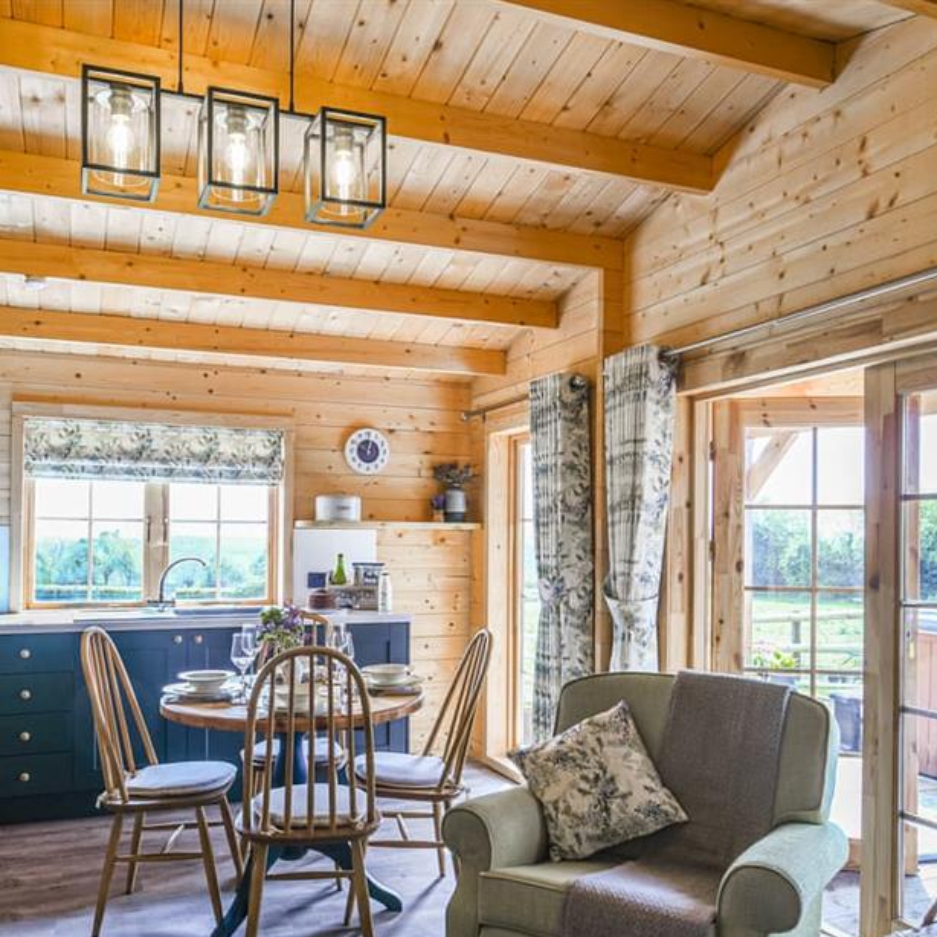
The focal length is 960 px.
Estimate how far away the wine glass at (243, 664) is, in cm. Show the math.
Opposite edges: (251, 627), (242, 691)
Real span ≈ 25.0 cm
Span in the image = √((251 - 242)² + (691 - 627)²) = 65 px
Depth = focal length · real span / span in the image = 960 · 25.0 / 65 = 369.2 cm
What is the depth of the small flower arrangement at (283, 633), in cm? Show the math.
Opposite edges: (257, 629), (309, 629)
Real span ≈ 19.7 cm
Span in the image = 309 - 257 = 52 px
Depth = focal length · real span / span in the image = 960 · 19.7 / 52 = 363.7 cm
